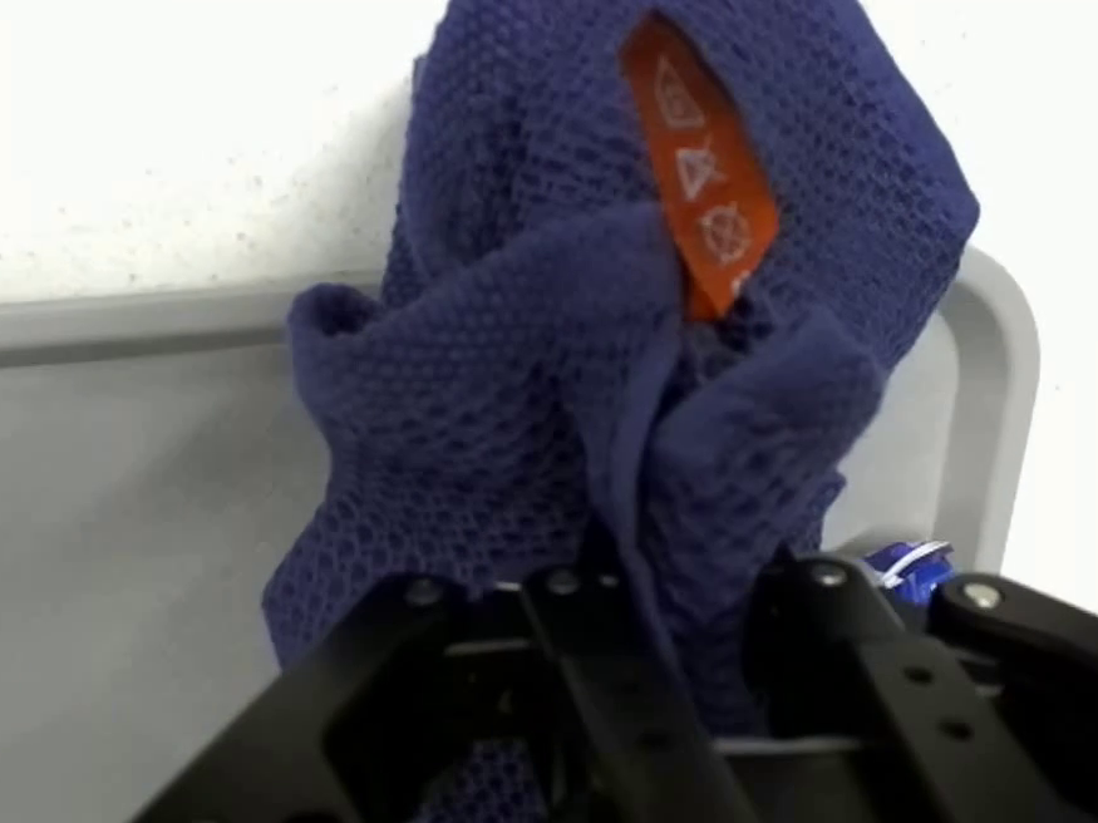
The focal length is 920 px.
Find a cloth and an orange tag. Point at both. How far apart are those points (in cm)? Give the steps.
Cloth: at (523, 399), depth ≈ 14.4 cm
Orange tag: at (719, 205), depth ≈ 14.6 cm
Difference across the image ≈ 4.4 cm
Depth difference = 14.6 − 14.4 = 0.2 cm
Total distance = √(difference across the image² + depth difference²) = √(4.4² + 0.2²) = 4.4 cm
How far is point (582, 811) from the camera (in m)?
0.085
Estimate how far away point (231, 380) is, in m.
0.265
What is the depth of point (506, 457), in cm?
14.7
